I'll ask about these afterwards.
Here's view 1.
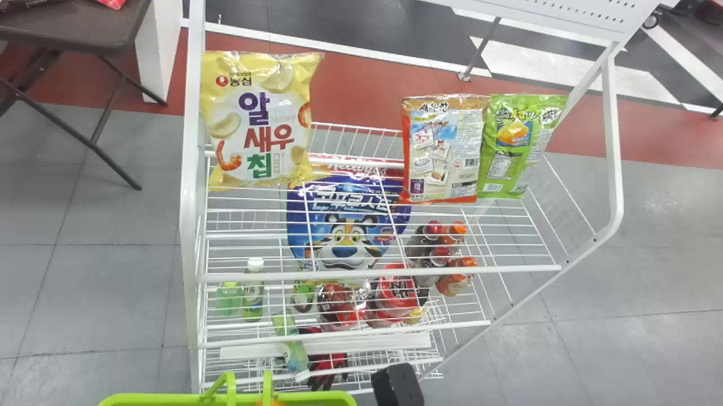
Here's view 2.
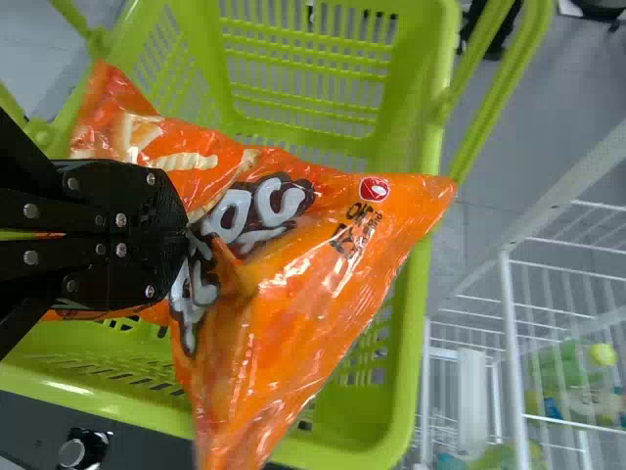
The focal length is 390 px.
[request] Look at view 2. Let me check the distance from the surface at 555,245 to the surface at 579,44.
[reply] Roughly 1.12 m
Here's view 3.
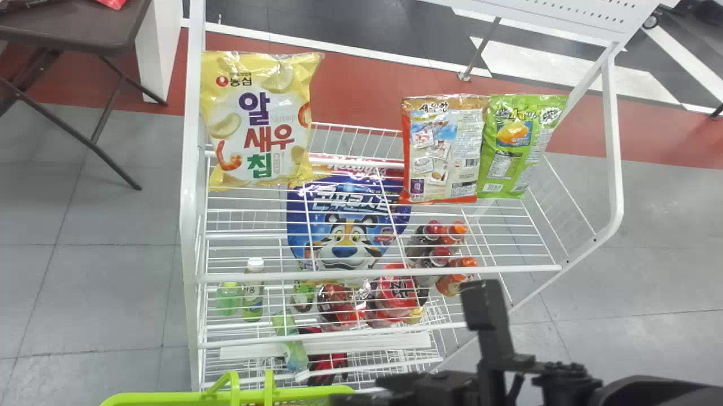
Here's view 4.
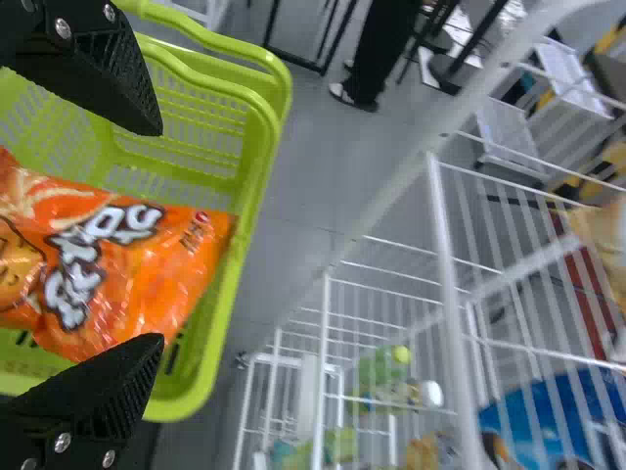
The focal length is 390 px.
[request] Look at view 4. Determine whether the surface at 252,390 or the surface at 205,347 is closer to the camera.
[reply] The surface at 205,347
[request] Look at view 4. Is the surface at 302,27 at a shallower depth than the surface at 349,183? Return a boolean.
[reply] False
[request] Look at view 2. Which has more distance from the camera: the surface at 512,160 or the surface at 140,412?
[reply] The surface at 512,160
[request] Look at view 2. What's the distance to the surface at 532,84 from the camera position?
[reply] Roughly 1.62 m
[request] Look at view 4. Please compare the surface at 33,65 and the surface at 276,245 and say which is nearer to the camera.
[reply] The surface at 33,65
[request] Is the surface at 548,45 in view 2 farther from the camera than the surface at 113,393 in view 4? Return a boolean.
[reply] True
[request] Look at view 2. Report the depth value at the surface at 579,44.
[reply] Roughly 1.78 m
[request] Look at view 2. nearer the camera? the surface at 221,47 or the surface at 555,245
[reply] The surface at 221,47
